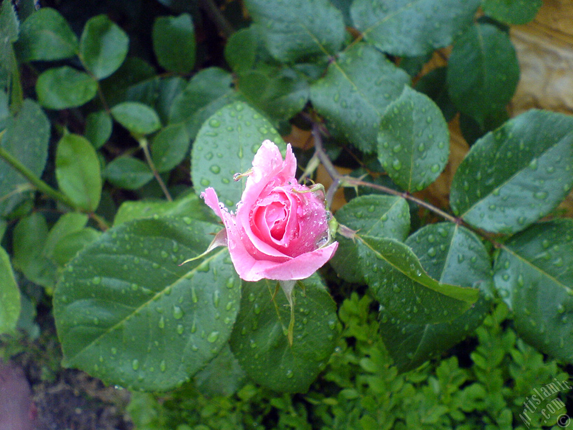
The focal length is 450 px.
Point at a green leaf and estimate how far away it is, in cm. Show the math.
Location: (146, 303)
Opposite edges: (62, 346), (231, 263)
Span in the image = √((231 − 62)² + (346 − 263)²) = 188 px
Actual span ≈ 8.3 cm
Distance from the camera = focal length × actual span / span in the image = 450 × 8.3 / 188 = 19.9 cm
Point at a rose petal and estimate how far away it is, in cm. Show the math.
Location: (297, 265)
Opposite edges: (255, 280), (335, 251)
Span in the image = √((335 − 255)² + (280 − 251)²) = 85 px
Actual span ≈ 2.7 cm
Distance from the camera = focal length × actual span / span in the image = 450 × 2.7 / 85 = 14.3 cm
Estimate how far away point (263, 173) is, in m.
0.151
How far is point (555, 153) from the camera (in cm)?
20.9
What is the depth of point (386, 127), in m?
0.219
